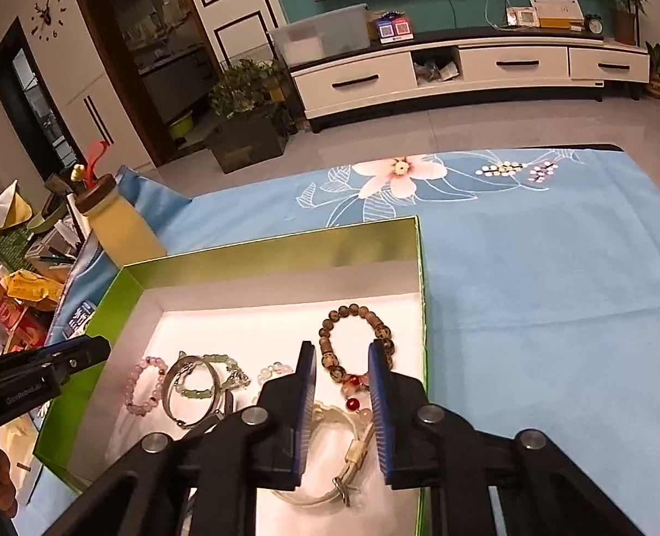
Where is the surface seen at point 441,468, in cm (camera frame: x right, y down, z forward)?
(2.4, 4.4, 6.1)

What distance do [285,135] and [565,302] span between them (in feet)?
5.80

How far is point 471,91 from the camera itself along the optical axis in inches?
57.07

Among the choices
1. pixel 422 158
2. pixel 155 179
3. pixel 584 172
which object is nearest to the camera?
pixel 584 172

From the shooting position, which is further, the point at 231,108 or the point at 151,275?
the point at 231,108

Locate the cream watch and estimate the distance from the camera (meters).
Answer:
[333,435], 0.192 meters

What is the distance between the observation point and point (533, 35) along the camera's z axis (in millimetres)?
1117

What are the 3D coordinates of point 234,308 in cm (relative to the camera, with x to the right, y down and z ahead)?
(-8.7, 3.7, 29.9)

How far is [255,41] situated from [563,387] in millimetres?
2108

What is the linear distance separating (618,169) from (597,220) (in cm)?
11.5

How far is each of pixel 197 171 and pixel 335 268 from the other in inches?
80.62

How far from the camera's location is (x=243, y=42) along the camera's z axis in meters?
1.63

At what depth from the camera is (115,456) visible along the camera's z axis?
21.7 cm

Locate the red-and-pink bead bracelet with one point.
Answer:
[352,404]

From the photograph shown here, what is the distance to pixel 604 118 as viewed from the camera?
1136 mm

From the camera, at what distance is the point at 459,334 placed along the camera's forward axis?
8.51 inches

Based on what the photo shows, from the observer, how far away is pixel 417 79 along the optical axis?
145.3 cm

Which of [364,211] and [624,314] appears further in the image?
[364,211]

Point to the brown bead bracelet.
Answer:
(355, 342)

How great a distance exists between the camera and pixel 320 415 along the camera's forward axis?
185 mm
